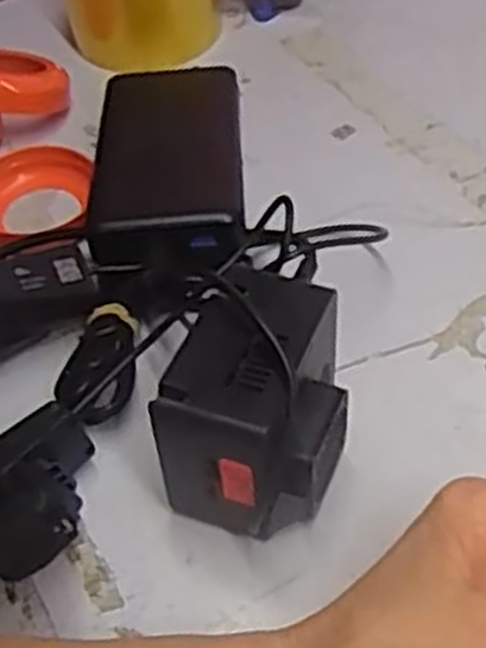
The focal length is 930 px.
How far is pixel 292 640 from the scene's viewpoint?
10.52 inches

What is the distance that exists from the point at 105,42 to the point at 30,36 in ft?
0.170

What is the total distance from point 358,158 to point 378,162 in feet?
0.037

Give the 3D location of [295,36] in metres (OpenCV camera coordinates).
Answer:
(0.032, -0.176, 0.593)

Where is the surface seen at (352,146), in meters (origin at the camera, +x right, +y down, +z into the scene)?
(0.060, -0.096, 0.519)

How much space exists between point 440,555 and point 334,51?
0.389 meters

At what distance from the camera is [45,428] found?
1.162ft

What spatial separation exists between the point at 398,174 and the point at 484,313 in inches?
3.98

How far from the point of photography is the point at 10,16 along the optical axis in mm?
633

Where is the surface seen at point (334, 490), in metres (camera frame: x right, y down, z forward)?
(0.037, 0.068, 0.374)

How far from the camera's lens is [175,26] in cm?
59.3

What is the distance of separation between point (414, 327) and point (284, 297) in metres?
0.100

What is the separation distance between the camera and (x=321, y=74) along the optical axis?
0.564 m

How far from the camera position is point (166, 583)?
0.352 meters

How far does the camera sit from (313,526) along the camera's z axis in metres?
0.364

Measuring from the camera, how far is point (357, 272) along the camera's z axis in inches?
17.52

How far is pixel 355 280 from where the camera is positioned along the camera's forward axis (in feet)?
1.452
